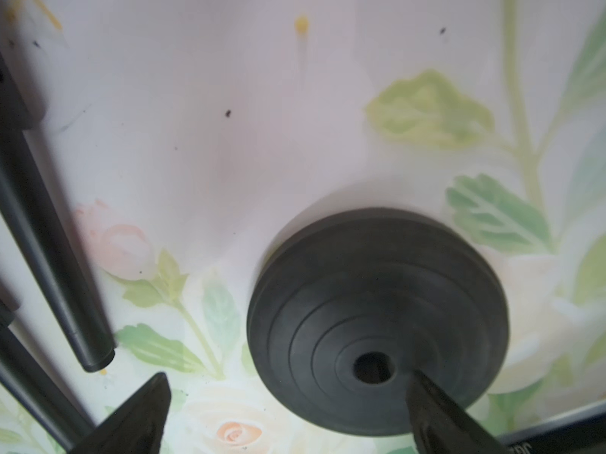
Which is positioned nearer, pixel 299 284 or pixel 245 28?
pixel 245 28

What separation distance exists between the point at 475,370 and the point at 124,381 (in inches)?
7.59

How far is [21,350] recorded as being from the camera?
0.421 ft

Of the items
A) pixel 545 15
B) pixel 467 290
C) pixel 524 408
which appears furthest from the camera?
pixel 524 408

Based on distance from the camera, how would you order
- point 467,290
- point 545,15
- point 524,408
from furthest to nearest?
point 524,408 > point 467,290 > point 545,15

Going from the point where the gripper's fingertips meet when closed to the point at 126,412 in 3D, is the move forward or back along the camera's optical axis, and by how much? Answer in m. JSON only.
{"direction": "back", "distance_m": 0.024}

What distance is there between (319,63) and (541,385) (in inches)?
6.51

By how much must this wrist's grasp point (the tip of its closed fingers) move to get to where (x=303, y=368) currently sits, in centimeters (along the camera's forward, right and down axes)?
(2.1, 0.5, 0.6)

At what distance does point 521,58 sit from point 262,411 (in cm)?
18.6

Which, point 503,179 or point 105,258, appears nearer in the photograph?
point 503,179

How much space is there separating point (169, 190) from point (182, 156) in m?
0.015

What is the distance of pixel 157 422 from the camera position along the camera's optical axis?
0.080m

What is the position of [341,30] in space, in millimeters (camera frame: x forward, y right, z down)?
(80, 11, -56)

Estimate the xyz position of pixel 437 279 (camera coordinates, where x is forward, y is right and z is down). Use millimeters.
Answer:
(101, 52, 19)

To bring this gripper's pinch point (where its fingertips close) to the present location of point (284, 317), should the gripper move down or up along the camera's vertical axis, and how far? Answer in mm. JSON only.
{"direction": "up", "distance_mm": 18}

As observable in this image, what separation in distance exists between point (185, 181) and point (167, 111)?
24mm

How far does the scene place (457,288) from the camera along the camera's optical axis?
103mm

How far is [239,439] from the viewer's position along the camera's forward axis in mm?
160

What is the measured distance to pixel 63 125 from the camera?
94mm

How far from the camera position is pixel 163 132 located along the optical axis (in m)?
0.094

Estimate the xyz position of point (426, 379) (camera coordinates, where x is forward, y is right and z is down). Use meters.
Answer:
(0.086, 0.041, 0.048)

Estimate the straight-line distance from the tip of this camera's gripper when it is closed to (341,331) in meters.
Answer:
0.028

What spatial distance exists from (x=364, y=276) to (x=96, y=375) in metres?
0.176

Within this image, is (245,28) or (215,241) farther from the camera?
(215,241)

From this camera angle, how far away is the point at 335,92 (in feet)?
0.284

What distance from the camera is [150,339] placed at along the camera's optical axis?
13.3cm

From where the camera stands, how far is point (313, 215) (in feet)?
0.334
